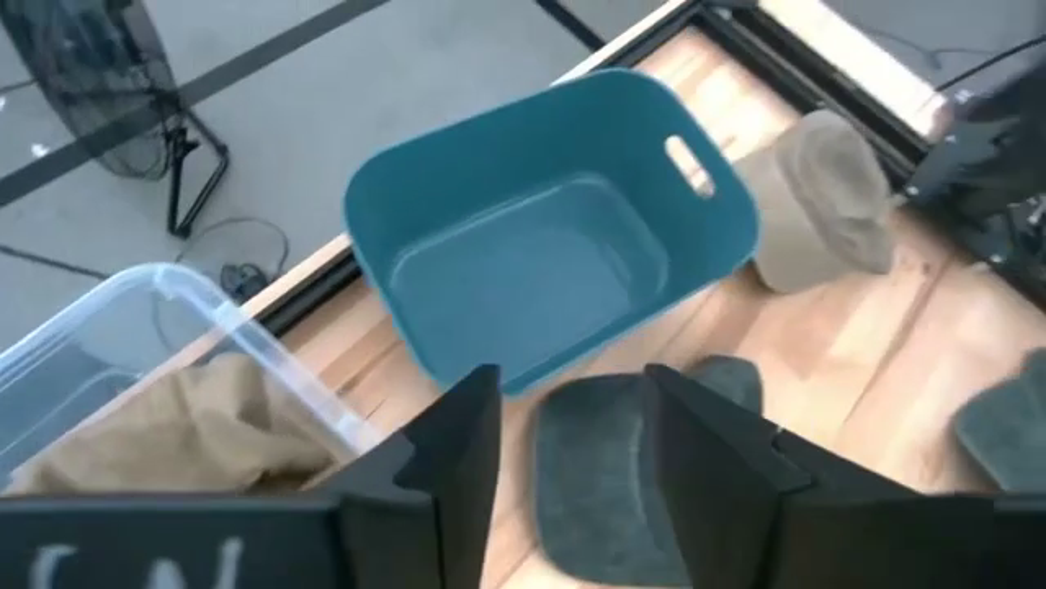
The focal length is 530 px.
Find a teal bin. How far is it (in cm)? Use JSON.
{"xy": [540, 269], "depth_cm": 47.0}
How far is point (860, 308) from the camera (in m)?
0.52
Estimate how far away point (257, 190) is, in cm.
132.6
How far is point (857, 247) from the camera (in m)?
0.51
